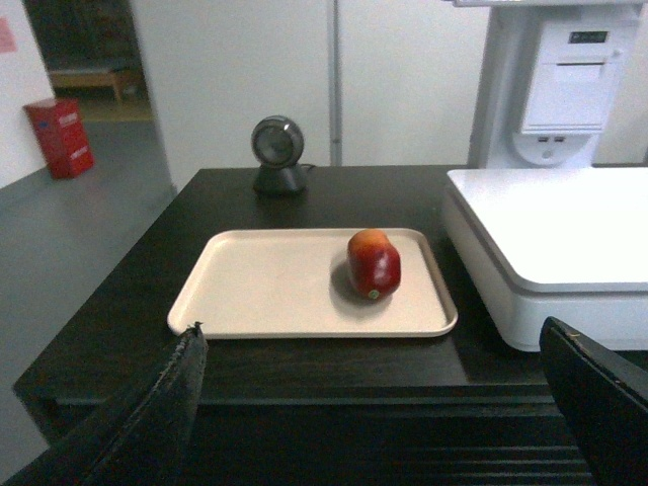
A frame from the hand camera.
Looking at this photo, what's the depth of the flat beige plastic tray seen at (x=263, y=295)? Tell me briefly. It may not be in the frame, in which case answer not visible.

It's roughly 475 millimeters from the lens.

Locate the glossy dark red mango with one point. It may not be in the frame, in which case answer not visible.

(x=374, y=266)

What is the Euclidean distance between point (x=470, y=208) and the small round black scanner seen at (x=278, y=152)? Tell me briefly. It may not be in the frame, in which case answer not visible.

Estimated: 374 millimeters.

Give me the depth of point (x=296, y=261). Tell me briefly.

Looks like 538 millimeters.

What's the depth to the black checkout counter seen at (x=304, y=354)? Tell me briefly. It may not be in the frame, in which case answer not visible.

Estimated at 396 millimeters.

